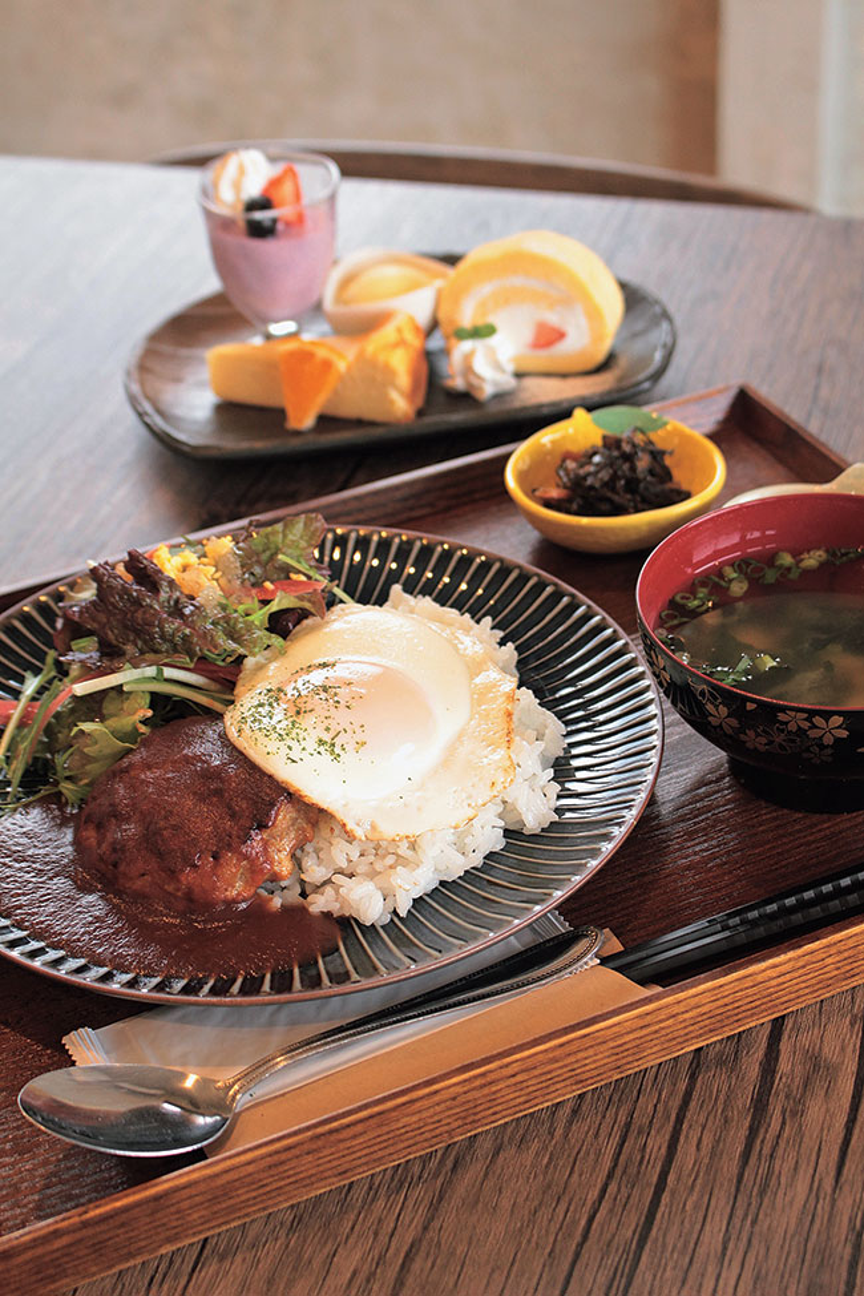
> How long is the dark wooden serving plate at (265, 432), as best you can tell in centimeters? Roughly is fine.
24 centimetres.
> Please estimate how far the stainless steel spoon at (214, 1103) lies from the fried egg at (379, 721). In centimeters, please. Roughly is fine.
14 centimetres.
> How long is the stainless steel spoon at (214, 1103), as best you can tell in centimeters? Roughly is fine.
16 centimetres.
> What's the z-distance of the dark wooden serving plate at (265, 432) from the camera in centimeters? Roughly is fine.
86 centimetres.
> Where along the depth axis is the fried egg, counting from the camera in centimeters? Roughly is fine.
61 centimetres.
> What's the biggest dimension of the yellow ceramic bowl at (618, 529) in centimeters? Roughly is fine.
8 centimetres.
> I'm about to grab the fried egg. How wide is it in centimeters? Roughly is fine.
9 centimetres.
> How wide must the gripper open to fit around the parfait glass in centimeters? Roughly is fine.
6 centimetres.
